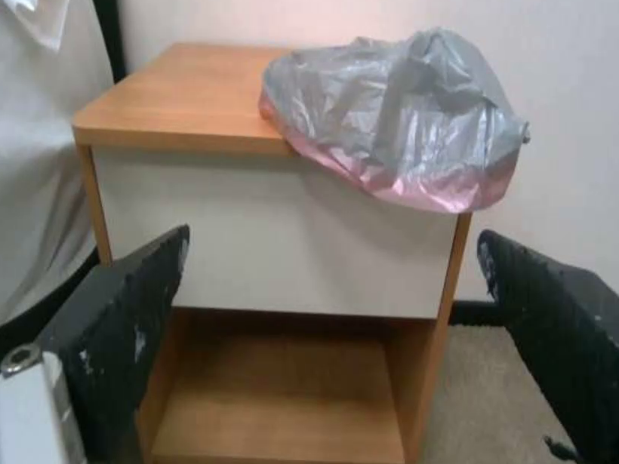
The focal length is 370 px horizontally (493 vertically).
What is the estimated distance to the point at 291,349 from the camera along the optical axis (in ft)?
2.206

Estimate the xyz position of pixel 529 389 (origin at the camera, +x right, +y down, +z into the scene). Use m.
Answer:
(0.437, 0.236, 0.726)

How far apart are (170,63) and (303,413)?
43.8cm

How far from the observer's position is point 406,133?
27.9 cm

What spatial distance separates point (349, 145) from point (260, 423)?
410mm

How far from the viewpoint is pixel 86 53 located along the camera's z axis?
1.568 ft

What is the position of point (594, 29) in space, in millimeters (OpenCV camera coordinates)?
(465, -249, 599)

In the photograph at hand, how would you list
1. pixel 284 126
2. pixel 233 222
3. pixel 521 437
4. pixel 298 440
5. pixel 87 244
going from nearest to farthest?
pixel 284 126 < pixel 233 222 < pixel 87 244 < pixel 298 440 < pixel 521 437

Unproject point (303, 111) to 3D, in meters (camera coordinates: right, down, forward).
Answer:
(-0.005, -0.072, 0.294)

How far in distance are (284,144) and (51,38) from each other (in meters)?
0.276

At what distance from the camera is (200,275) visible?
392 mm

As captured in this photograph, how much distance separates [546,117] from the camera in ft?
2.143

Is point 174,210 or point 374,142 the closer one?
point 374,142

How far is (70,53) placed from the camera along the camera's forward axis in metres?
0.438

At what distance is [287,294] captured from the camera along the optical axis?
1.325ft

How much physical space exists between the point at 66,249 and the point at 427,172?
38.3 cm

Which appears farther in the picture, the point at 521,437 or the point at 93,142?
the point at 521,437

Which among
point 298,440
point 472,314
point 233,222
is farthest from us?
point 472,314

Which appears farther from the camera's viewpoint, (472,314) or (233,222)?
(472,314)

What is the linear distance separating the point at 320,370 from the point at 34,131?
1.583 feet

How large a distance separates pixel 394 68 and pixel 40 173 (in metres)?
0.354

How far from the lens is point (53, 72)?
404 millimetres

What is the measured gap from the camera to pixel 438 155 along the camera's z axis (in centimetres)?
27.6
